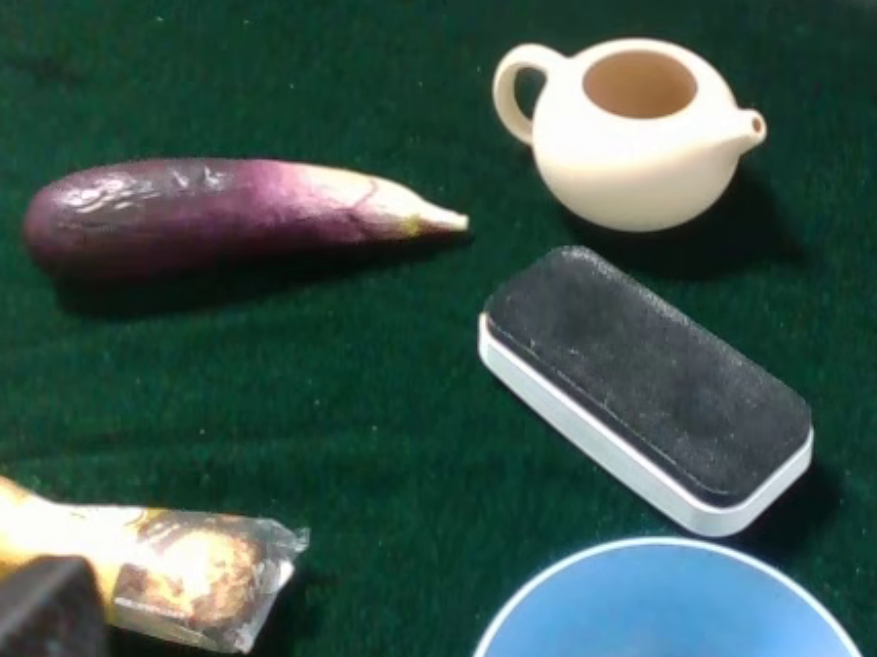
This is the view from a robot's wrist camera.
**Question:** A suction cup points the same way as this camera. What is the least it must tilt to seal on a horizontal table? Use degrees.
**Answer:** 42

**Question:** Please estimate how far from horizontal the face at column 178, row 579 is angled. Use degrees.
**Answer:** 13

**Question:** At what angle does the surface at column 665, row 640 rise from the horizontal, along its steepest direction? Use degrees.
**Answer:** 72

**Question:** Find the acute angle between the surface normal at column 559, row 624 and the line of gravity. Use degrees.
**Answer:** 79

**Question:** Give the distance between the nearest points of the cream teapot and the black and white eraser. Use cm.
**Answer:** 3.0

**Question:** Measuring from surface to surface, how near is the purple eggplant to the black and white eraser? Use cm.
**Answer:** 5.7

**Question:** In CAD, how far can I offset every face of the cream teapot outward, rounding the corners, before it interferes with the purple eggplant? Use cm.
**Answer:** 3.4

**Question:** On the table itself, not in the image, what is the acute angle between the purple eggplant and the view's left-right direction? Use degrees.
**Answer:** 9

